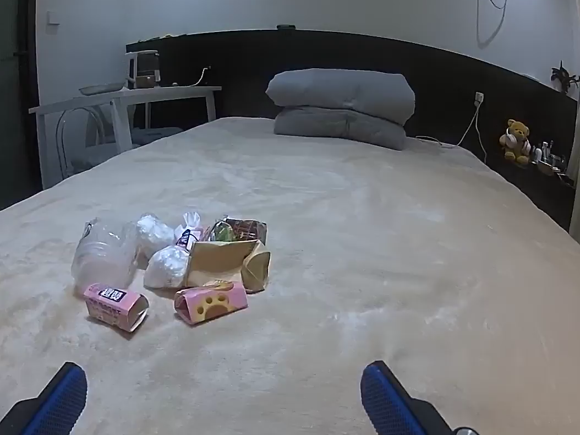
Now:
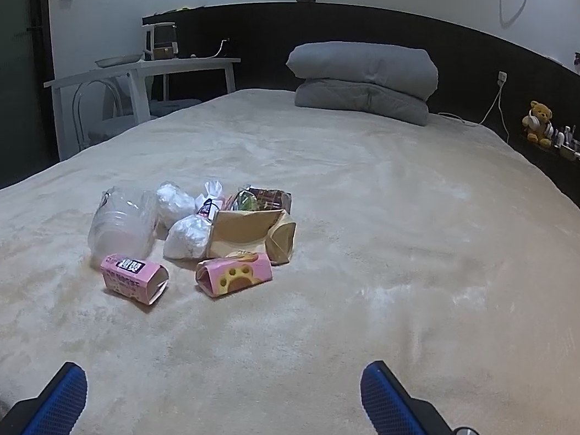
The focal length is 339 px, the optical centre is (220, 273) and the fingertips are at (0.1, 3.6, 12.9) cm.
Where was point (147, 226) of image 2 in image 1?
[128, 256]
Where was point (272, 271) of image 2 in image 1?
[247, 299]
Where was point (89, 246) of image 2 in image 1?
[73, 275]
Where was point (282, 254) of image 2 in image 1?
[257, 282]
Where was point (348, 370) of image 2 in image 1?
[320, 390]
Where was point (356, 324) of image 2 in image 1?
[328, 346]
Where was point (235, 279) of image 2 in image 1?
[211, 307]
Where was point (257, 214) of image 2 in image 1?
[232, 244]
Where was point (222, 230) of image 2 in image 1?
[199, 260]
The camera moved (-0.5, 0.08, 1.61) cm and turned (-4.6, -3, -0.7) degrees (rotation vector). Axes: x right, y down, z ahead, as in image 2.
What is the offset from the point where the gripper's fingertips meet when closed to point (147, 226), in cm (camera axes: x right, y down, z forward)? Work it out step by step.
In image 1: (128, 256)
Lens distortion: small
Corrected for the turn = (128, 256) rotated by (4.6, 3, 0.7) degrees = (147, 228)
Shift in y = 228 - 226 = 2 px, too small to triangulate
Depth ~ 35.4 cm
Right of the camera ~ -7.8 cm
Down from the camera ~ -5.1 cm
Offset = (right, down, depth) - fingertips = (-7.8, -5.1, 35.4) - (0.1, 3.6, 12.9) = (-7.9, -8.7, 22.5) cm
Between the fingers? no
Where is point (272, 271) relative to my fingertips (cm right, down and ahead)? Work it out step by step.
In image 1: (247, 299)
Lens distortion: small
Corrected for the turn = (247, 299) rotated by (4.6, 3, 0.7) degrees = (265, 272)
Shift in x = 265 - 272 = -7 px, too small to triangulate
Depth ~ 32.9 cm
Right of the camera = (x - centre x) * depth / focal length = (272 - 220) * 32.9 / 339 = 5.0 cm
Down from the camera = (y - centre y) * depth / focal length = (271 - 273) * 32.9 / 339 = -0.2 cm
Offset = (right, down, depth) - fingertips = (5.0, -0.2, 32.9) - (0.1, 3.6, 12.9) = (4.9, -3.8, 20.0) cm
Between the fingers? no
